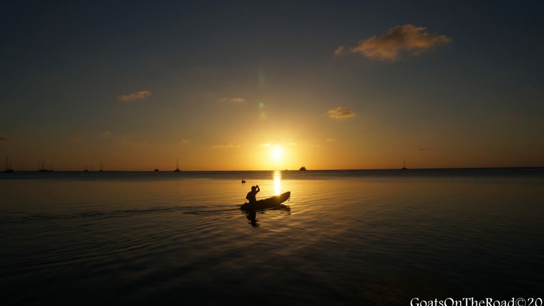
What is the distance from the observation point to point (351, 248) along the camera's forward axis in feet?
48.4

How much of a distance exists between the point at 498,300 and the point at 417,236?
8.24m

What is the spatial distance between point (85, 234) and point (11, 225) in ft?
29.3

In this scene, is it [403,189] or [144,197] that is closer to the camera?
[144,197]

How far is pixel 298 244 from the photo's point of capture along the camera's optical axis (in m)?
15.7

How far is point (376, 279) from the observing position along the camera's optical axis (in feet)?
34.6

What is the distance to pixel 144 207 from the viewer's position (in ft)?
106

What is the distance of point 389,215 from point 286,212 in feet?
32.3

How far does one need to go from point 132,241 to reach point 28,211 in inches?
847

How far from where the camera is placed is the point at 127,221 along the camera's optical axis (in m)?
23.5

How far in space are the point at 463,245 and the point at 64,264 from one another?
2033 cm

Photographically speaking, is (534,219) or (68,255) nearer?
(68,255)

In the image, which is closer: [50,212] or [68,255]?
[68,255]

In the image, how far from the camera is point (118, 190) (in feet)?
190

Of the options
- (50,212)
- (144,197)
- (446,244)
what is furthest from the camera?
(144,197)

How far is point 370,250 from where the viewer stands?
14408mm

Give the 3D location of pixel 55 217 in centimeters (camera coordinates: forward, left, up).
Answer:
(2538, 1991, -595)

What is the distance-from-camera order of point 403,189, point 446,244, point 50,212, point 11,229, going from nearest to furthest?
point 446,244 → point 11,229 → point 50,212 → point 403,189

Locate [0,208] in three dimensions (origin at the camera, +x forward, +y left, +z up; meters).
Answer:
(31.43, 30.81, -6.32)

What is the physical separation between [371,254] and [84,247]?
15553 mm

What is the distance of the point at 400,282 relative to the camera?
1030cm

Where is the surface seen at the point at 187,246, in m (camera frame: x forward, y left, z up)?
(15.72, 4.82, -5.31)

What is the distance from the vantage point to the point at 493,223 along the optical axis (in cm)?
2104
